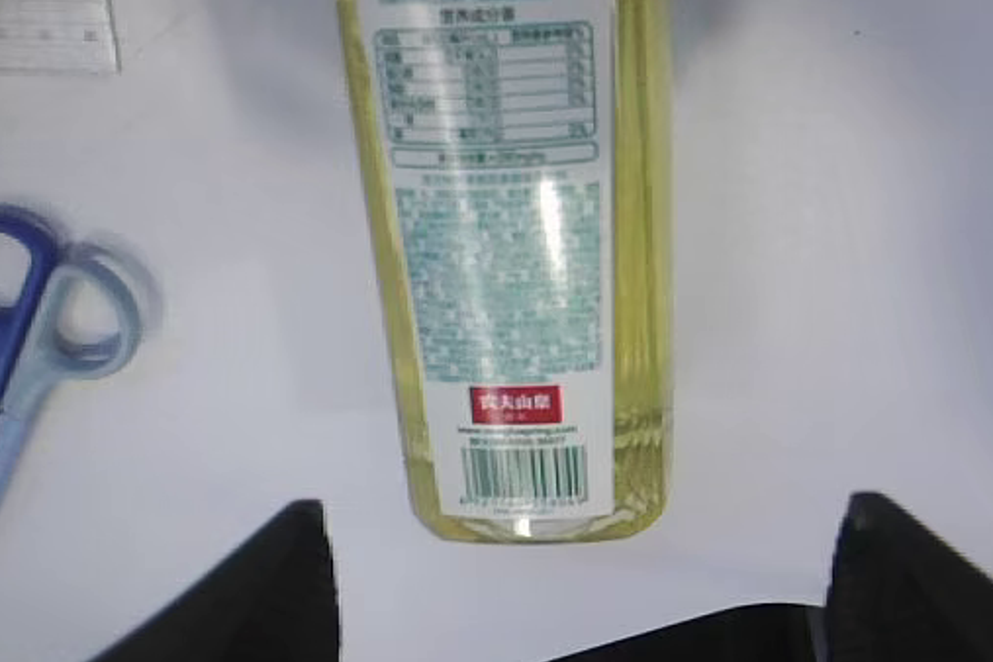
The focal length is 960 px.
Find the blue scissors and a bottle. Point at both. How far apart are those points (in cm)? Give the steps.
Blue scissors: at (18, 318), depth ≈ 25.6 cm
Bottle: at (504, 200), depth ≈ 17.5 cm
Difference across the image ≈ 13.7 cm
Depth difference = 25.6 − 17.5 = 8.1 cm
Distance = √(difference across the image² + depth difference²) = √(13.7² + 8.1²) = 15.9 cm
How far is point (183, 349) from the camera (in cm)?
26.5
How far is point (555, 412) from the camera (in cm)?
19.4
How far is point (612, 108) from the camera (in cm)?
17.1
